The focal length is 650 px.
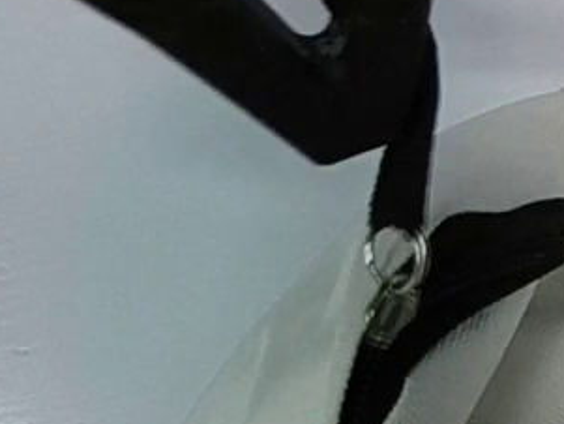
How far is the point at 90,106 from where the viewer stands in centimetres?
22.9

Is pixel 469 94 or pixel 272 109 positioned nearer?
pixel 272 109

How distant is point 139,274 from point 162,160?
0.04m

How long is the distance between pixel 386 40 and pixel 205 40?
0.02 meters

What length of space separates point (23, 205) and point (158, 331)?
6.5 centimetres

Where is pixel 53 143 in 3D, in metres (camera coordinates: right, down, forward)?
(-0.081, -0.026, 0.222)

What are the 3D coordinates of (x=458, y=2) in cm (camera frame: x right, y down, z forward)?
(8.0, -9.9, 28.3)

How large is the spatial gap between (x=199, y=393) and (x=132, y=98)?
0.11 metres

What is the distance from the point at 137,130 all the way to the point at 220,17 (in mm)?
162

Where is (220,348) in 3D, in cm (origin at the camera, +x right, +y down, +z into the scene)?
(-2.1, 4.6, 21.5)

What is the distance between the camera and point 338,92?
0.287 feet

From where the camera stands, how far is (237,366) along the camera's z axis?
0.683 ft

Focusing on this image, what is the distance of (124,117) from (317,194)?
76 millimetres

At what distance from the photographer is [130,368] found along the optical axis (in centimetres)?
20.7

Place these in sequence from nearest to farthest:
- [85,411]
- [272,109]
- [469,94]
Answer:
[272,109] < [85,411] < [469,94]

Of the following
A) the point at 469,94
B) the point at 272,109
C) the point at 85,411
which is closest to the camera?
the point at 272,109

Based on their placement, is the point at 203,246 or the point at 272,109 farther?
the point at 203,246

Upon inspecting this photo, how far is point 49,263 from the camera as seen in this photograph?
0.689 feet

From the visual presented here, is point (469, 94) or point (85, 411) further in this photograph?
point (469, 94)

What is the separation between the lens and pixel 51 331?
204 mm

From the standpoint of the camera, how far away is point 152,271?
0.22m

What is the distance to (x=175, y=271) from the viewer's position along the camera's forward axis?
0.719ft

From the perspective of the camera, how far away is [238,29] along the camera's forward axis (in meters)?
0.08
